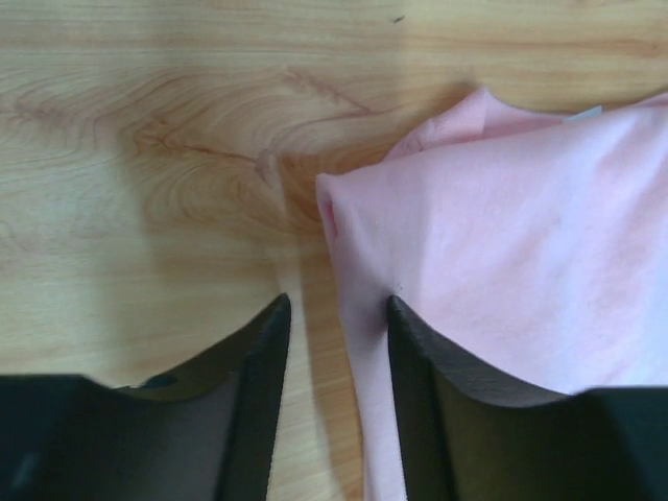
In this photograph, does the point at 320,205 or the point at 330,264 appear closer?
the point at 320,205

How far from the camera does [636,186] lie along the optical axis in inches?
6.89

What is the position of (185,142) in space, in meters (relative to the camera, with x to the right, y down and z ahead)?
(-0.048, -0.034, 0.124)

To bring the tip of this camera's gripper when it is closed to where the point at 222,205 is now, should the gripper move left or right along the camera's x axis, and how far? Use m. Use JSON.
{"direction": "left", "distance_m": 0.038}

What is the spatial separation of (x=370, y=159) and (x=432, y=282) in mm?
51

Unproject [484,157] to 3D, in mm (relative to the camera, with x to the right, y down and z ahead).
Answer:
(51, -34, 143)

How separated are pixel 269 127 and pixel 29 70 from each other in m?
0.064

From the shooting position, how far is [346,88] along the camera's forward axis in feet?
0.449

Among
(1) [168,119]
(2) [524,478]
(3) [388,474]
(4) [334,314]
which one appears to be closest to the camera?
(2) [524,478]

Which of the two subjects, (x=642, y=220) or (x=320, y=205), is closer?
(x=320, y=205)

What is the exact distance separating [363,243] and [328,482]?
0.135m

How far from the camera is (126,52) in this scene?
0.365ft

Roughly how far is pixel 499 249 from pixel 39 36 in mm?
160

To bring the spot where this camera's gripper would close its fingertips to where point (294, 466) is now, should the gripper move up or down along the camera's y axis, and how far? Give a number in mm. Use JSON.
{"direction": "down", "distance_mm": 78}

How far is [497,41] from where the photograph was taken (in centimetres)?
15.2

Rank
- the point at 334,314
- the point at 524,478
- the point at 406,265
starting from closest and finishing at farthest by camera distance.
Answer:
the point at 524,478, the point at 406,265, the point at 334,314

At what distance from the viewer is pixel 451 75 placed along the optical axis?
0.149 meters

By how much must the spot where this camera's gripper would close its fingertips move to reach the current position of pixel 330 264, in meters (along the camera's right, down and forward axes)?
(-0.003, -0.016, 0.009)

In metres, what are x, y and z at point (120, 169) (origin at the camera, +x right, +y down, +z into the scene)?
(-0.066, -0.025, 0.120)

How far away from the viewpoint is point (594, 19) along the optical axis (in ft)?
0.539

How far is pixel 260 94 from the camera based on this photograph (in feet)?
0.419

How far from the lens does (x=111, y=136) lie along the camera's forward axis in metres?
0.117

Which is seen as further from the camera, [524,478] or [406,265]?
[406,265]

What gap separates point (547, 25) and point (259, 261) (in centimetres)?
14.4

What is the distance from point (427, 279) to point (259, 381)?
8.2cm

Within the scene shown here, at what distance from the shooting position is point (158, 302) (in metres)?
0.138

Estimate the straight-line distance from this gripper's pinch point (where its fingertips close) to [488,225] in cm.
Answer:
6.4
